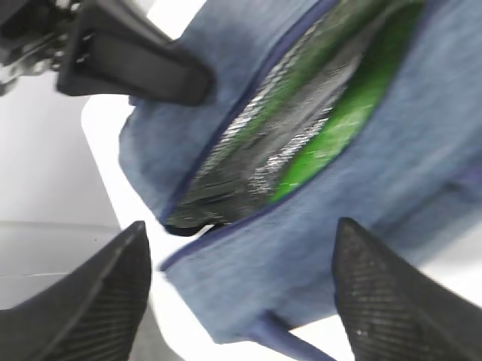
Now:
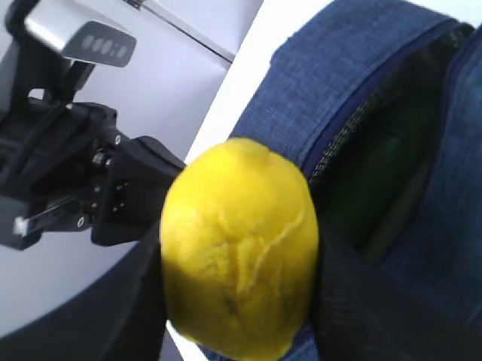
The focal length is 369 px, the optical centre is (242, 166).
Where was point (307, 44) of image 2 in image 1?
out of view
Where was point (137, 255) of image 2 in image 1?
on the gripper
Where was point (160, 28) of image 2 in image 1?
out of view
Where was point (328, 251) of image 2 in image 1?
on the gripper
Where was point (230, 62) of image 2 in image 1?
out of view
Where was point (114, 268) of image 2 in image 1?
on the gripper
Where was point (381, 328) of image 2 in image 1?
on the gripper
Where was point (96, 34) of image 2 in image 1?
out of view
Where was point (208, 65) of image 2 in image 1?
out of view
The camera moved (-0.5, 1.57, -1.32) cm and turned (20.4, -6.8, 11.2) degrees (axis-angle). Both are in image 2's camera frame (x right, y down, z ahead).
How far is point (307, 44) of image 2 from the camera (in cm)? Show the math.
Same point in image 1: out of view, so can't triangulate
Depth ≈ 18.3 cm
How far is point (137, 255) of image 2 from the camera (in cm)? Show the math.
Same point in image 1: it moves with the camera, so can't triangulate
Depth ≈ 9.5 cm
